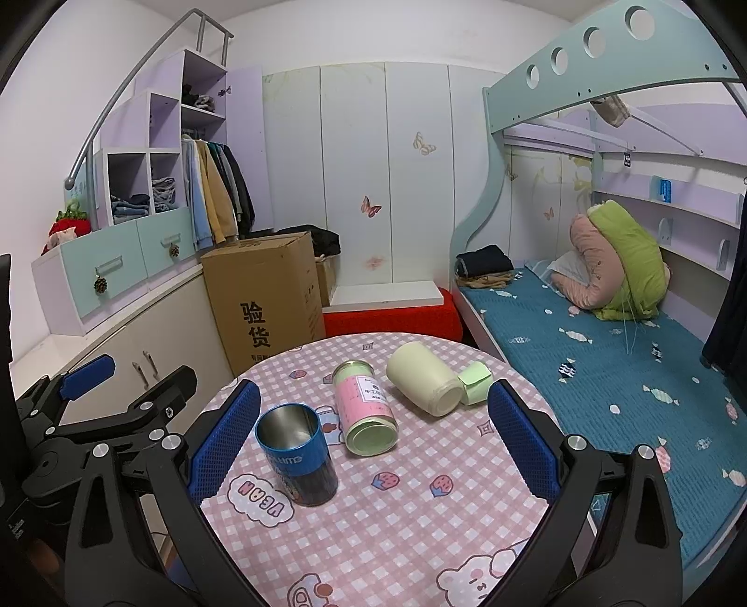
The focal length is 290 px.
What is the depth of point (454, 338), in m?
1.58
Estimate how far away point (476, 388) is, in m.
0.38
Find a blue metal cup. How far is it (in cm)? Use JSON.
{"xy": [289, 433], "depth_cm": 26.2}
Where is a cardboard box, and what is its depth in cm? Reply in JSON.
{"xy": [327, 264], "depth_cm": 162.4}
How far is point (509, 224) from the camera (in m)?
1.71
